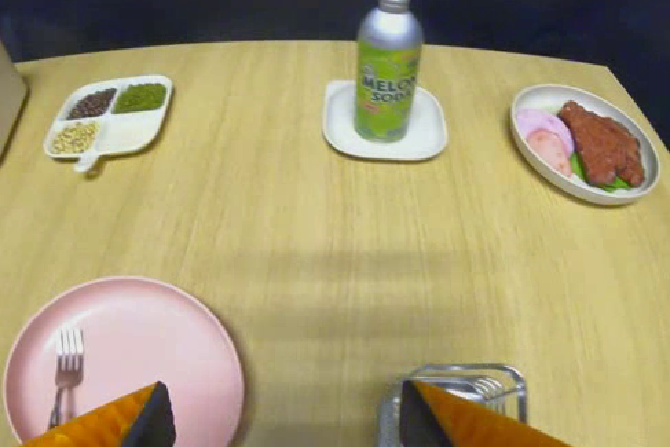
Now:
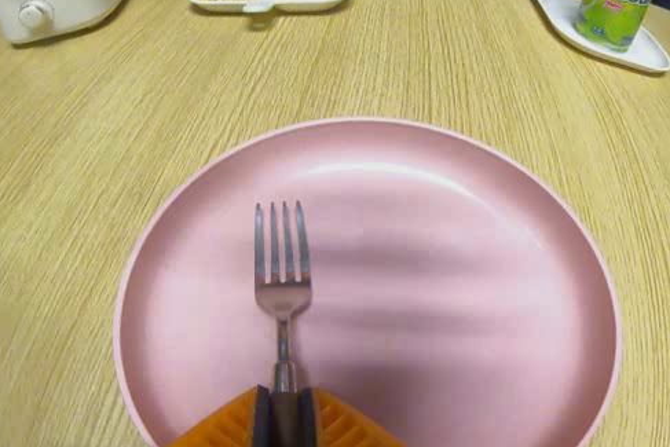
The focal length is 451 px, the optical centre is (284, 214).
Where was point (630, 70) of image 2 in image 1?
[393, 163]
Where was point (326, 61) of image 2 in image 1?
[128, 207]
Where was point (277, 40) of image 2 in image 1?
[101, 187]
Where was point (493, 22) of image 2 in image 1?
[272, 137]
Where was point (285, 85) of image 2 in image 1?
[97, 234]
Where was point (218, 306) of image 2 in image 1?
[52, 386]
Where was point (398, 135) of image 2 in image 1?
[139, 284]
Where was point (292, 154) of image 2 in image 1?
[84, 300]
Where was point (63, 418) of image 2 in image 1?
out of view
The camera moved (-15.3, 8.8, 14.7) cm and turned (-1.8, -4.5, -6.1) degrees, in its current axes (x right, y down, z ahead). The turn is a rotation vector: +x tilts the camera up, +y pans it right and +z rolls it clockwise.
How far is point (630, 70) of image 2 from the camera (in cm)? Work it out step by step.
In image 1: (393, 163)
Lens distortion: too large to triangulate
Estimated depth ≈ 29.9 cm
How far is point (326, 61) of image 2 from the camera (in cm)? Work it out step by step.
In image 1: (128, 207)
Lens distortion: too large to triangulate
Estimated depth ≈ 30.5 cm
